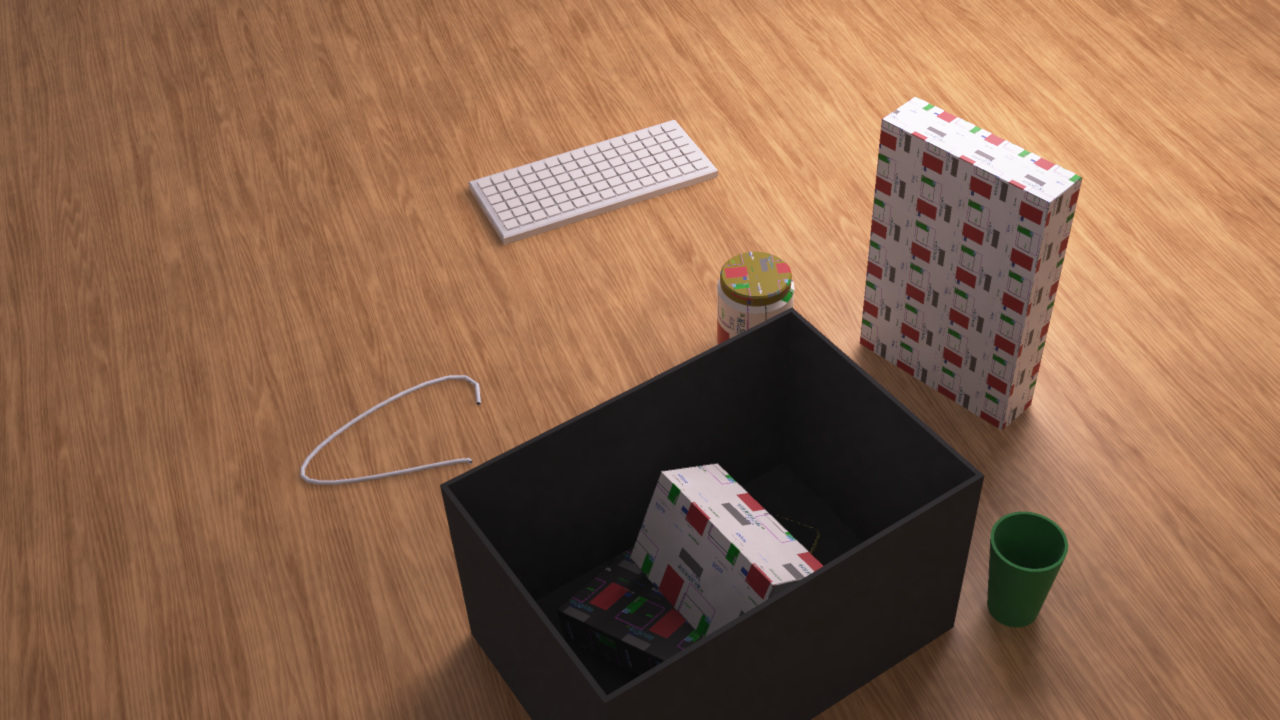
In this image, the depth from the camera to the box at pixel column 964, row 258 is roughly 1.42m.
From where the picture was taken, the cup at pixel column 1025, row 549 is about 1.33m away.
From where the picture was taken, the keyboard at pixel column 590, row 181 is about 1.83m away.
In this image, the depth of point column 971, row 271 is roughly 1.42m.
